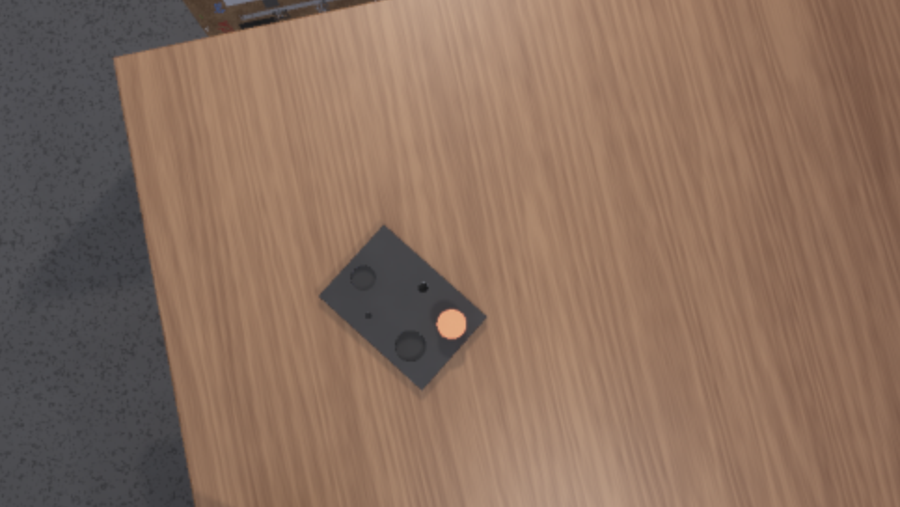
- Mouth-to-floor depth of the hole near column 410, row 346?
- 7 mm
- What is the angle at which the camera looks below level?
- 83 deg
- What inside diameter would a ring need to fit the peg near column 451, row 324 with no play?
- 24 mm
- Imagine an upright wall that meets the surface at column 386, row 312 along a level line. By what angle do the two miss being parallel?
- 90 deg
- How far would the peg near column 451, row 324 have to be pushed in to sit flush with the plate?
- 17 mm
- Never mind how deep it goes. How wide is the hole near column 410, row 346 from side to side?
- 27 mm
